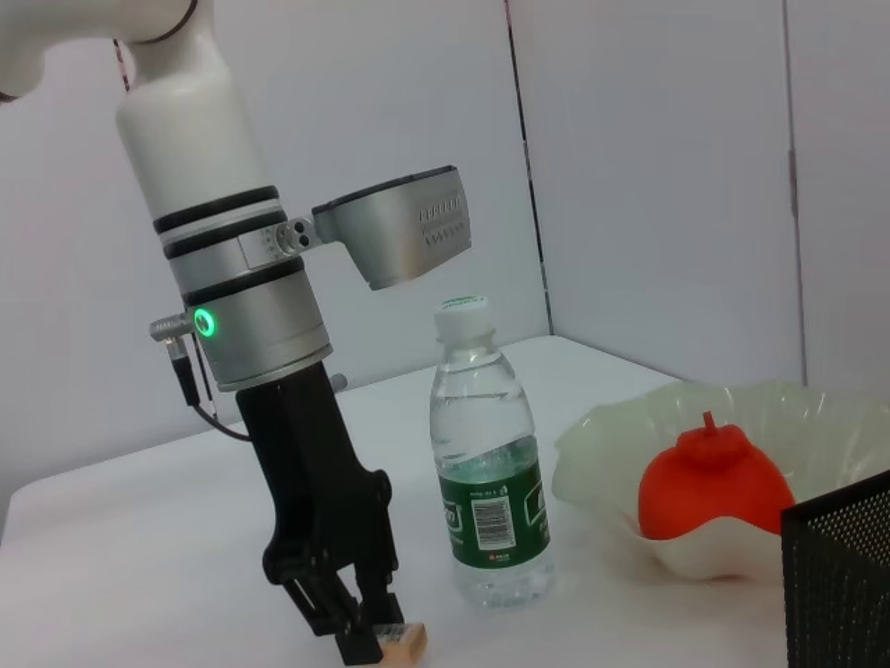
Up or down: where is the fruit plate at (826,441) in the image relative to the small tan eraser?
up
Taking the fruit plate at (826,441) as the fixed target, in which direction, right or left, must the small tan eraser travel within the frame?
right
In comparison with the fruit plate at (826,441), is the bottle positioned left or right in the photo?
left
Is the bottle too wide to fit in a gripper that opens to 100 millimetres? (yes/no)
No
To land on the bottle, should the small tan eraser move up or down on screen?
up
